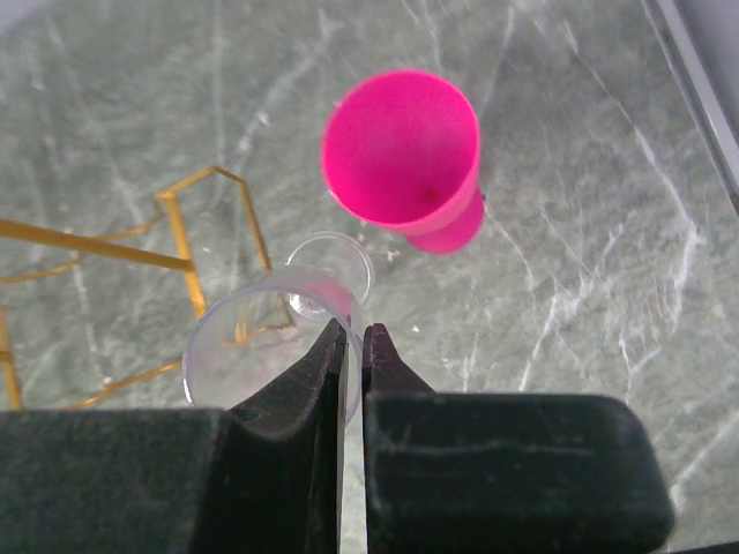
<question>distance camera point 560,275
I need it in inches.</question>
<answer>14.3 in.</answer>
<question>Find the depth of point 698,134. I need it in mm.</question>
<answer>344 mm.</answer>
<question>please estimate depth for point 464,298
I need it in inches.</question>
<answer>15.0 in.</answer>
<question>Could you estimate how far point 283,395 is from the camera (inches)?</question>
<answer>3.5 in.</answer>
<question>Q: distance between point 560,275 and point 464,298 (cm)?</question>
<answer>7.8 cm.</answer>
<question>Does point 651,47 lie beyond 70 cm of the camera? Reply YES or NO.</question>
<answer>NO.</answer>
